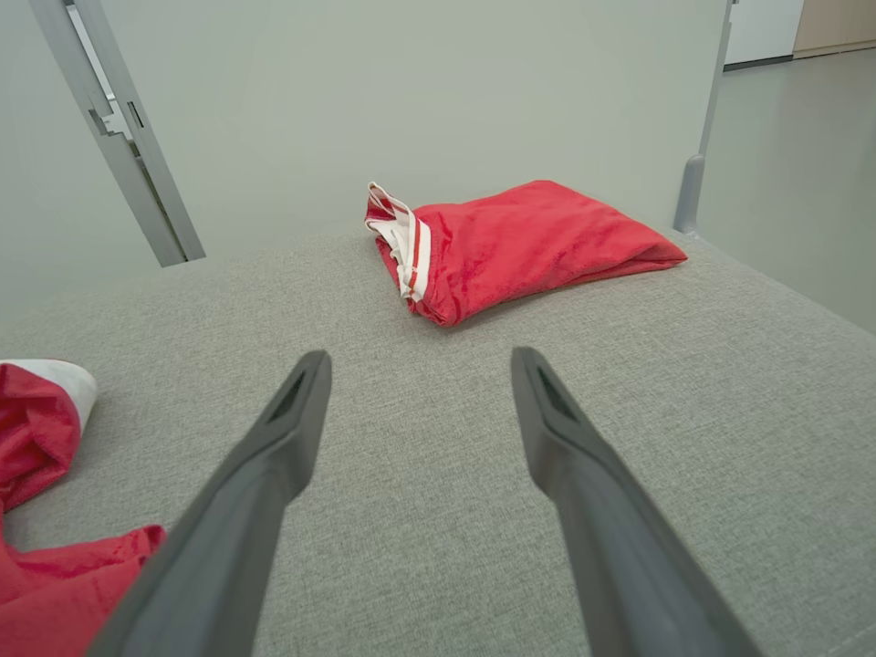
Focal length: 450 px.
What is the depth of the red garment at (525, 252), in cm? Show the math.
True span ≈ 22.2 cm
Endpoints: (382, 254), (682, 251)
Span in the image = √((682 − 382)² + (254 − 251)²) = 300 px
Distance from the camera = focal length × true span ÷ span in the image = 450 × 22.2 ÷ 300 = 33.3 cm
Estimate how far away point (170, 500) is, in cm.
21.7
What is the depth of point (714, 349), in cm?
25.9
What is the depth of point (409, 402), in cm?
24.9
